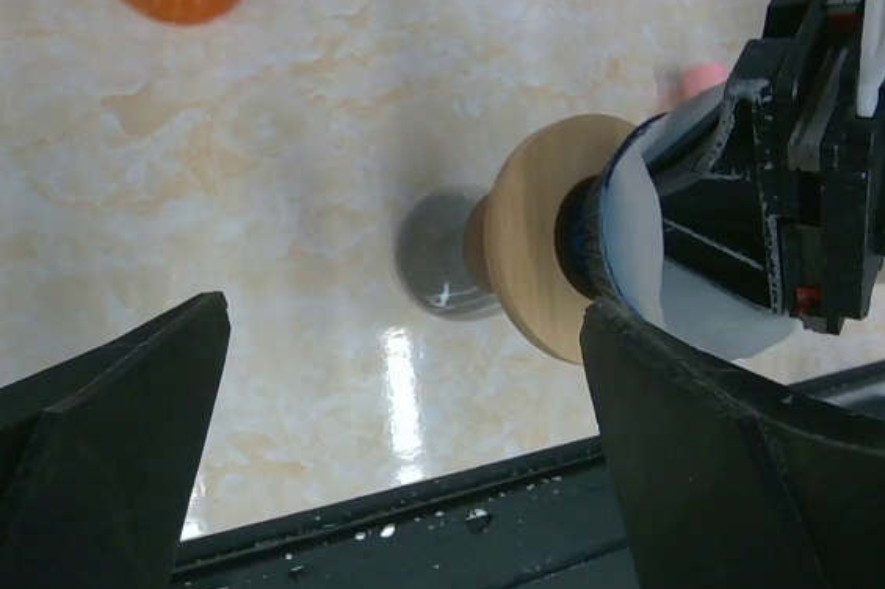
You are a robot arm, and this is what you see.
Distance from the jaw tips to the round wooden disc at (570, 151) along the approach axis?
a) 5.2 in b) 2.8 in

a)

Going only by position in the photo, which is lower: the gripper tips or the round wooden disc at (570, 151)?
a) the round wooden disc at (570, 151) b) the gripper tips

b)

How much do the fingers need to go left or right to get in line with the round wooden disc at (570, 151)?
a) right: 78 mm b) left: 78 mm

a)

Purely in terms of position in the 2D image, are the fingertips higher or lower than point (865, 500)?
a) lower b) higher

b)

